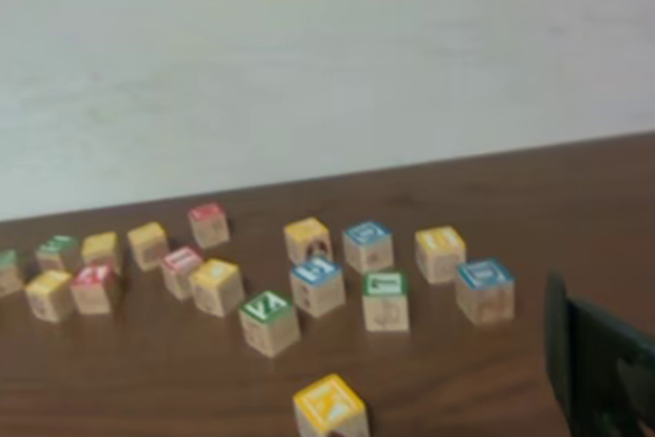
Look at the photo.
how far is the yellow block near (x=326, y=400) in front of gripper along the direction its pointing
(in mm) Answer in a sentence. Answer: In the pointing direction, the distance still to close between the jaws and the yellow block near (x=326, y=400) is 153 millimetres.
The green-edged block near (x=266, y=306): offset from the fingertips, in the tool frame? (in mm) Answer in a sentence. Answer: In the gripper's frame, the offset from the fingertips to the green-edged block near (x=266, y=306) is 4 millimetres right, 188 millimetres down and 243 millimetres forward.
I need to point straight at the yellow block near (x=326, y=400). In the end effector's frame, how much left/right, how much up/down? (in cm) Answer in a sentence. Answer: To center the yellow block near (x=326, y=400) on the tool axis, the gripper moves 3.7 centimetres right and 18.0 centimetres down.
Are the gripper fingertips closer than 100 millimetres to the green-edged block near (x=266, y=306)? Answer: no
